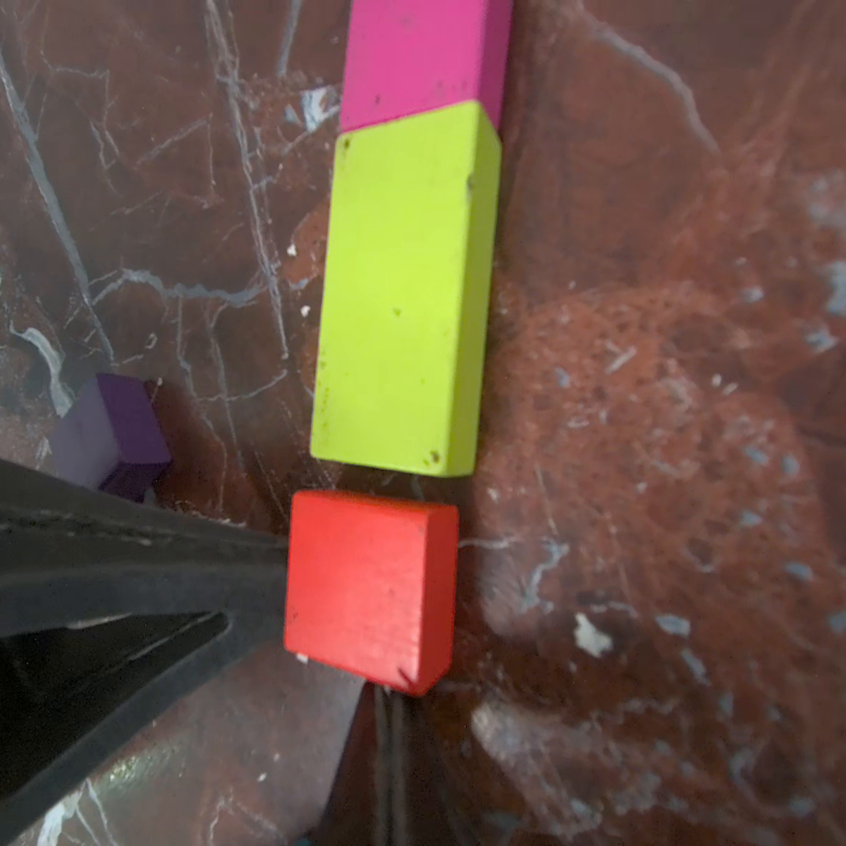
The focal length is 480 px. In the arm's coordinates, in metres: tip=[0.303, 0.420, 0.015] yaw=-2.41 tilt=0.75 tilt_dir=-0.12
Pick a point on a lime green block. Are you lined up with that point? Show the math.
Lime green block: at (417, 168)
Where the gripper would land, going straight down: (398, 689)
Error right in the picture ≈ 0.013 m
Error up in the picture ≈ 0.092 m
Picture right, in the arm's axes = (cos(yaw), sin(yaw)) = (cos(-2.41), sin(-2.41)) = (-0.744, -0.668)
Picture up, in the arm's axes = (-sin(yaw), cos(yaw)) = (0.668, -0.744)
Move = error right × picture right + error up × picture up = 0.013 × (-0.744, -0.668) + 0.092 × (0.668, -0.744) = (0.052, -0.077) m
Target = tip + move = (0.303, 0.420) + (0.052, -0.077) = (0.355, 0.343) m
Distance to move = √(0.052² + (-0.077)²) = 0.093 m
Lined up (within 0.02 m)? 0.093 ≥ 0.02, so no
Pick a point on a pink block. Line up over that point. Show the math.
Pink block: at (426, 51)
Where the gripper would land, going straight down: (398, 689)
Error right in the picture ≈ 0.015 m
Error up in the picture ≈ 0.111 m
Picture right, in the arm's axes = (cos(yaw), sin(yaw)) = (cos(-2.41), sin(-2.41)) = (-0.744, -0.668)
Picture up, in the arm's axes = (-sin(yaw), cos(yaw)) = (0.668, -0.744)
Move = error right × picture right + error up × picture up = 0.015 × (-0.744, -0.668) + 0.111 × (0.668, -0.744) = (0.063, -0.093) m
Target = tip + move = (0.303, 0.420) + (0.063, -0.093) = (0.366, 0.327) m
Distance to move = √(0.063² + (-0.093)²) = 0.112 m
Lined up already (within 0.02 m)? 0.112 ≥ 0.02, so no
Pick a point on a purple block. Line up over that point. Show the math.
Purple block: at (107, 442)
Where the gripper would land, going straight down: (398, 689)
Error right in the picture ≈ -0.080 m
Error up in the picture ≈ 0.048 m
Picture right, in the arm's axes = (cos(yaw), sin(yaw)) = (cos(-2.41), sin(-2.41)) = (-0.744, -0.668)
Picture up, in the arm's axes = (-sin(yaw), cos(yaw)) = (0.668, -0.744)
Move = error right × picture right + error up × picture up = -0.080 × (-0.744, -0.668) + 0.048 × (0.668, -0.744) = (0.092, 0.018) m
Target = tip + move = (0.303, 0.420) + (0.092, 0.018) = (0.395, 0.438) m
Distance to move = √(0.092² + 0.018²) = 0.094 m
Lined up already (within 0.02 m)? 0.094 ≥ 0.02, so no
